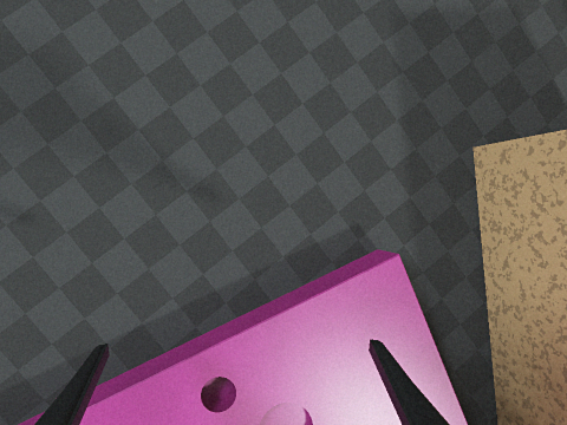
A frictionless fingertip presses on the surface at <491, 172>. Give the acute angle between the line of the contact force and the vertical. roughly 90°
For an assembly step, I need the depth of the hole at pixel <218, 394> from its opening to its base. roughly 1 centimeter
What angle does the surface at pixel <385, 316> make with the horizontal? roughly 0°
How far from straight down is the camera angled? roughly 15°
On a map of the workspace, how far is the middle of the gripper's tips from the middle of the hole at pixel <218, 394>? roughly 3 centimeters
